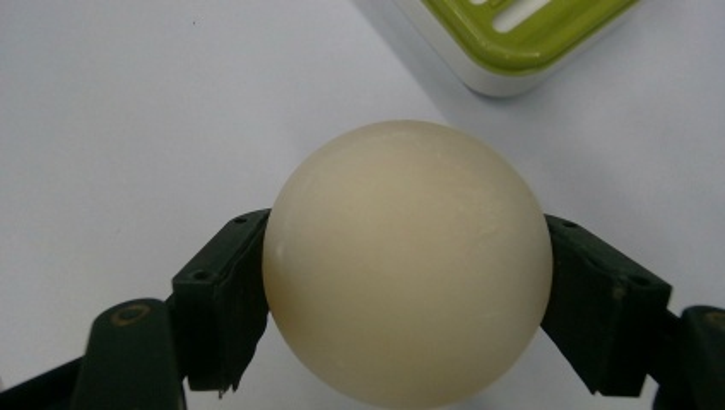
Please report the distance between the lens and the spot at pixel (469, 281). -> 7.3 cm.
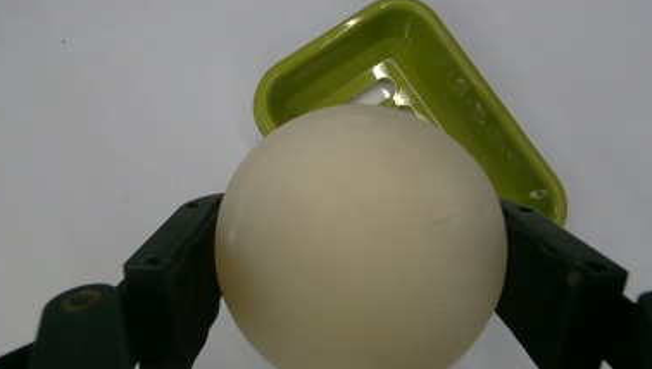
Please report the distance between the lens and the spot at pixel (321, 356). -> 7.6 cm.
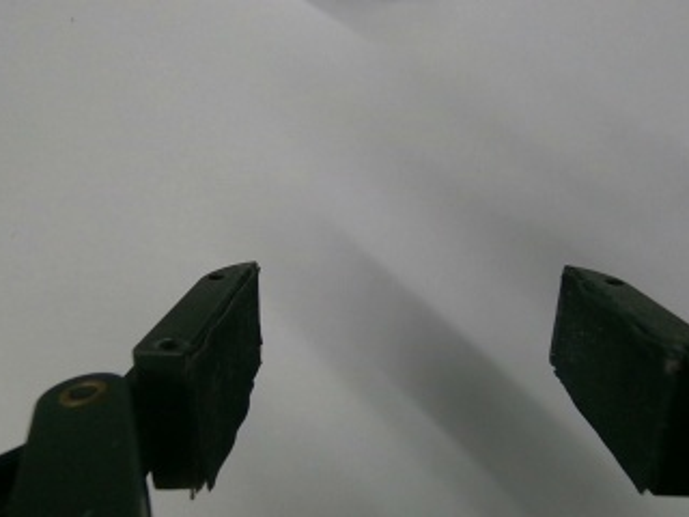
Please report the distance between the lens and the spot at pixel (653, 418). -> 6.8 cm.
